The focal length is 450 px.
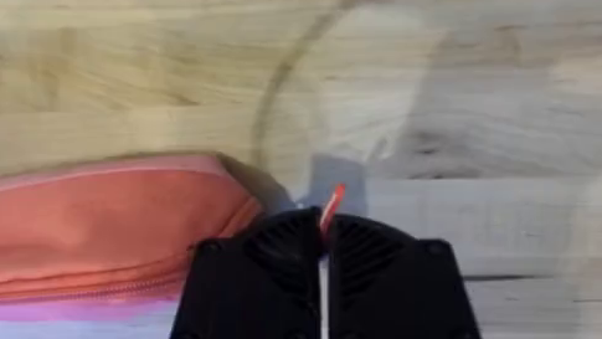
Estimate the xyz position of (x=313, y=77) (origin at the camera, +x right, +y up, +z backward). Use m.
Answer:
(0.007, 0.049, -0.244)

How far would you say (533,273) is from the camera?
247 mm

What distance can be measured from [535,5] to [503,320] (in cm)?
17.2

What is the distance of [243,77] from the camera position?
25.0cm

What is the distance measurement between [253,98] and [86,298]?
12.9 cm

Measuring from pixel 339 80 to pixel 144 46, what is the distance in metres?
0.109

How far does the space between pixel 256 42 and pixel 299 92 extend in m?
0.035

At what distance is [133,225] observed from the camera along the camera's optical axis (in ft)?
0.716

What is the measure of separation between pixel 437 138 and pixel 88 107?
7.80 inches

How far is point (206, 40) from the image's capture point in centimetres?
24.9

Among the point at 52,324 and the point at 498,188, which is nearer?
the point at 498,188

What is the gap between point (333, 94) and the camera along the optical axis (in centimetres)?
24.4

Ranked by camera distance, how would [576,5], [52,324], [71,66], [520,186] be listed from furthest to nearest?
1. [52,324]
2. [71,66]
3. [520,186]
4. [576,5]

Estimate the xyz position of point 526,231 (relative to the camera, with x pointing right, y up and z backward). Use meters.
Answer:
(0.124, -0.034, -0.243)

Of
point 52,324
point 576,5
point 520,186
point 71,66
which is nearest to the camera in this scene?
point 576,5

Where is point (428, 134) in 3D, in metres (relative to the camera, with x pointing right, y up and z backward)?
(0.068, 0.019, -0.241)

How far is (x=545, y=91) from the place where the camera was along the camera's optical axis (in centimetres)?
22.6

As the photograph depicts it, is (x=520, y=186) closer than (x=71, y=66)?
Yes

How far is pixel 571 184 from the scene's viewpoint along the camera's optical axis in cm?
23.4

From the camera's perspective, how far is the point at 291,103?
249 mm

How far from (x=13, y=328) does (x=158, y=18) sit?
0.231m

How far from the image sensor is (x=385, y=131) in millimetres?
244

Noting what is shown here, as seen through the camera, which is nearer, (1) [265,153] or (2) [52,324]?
(1) [265,153]
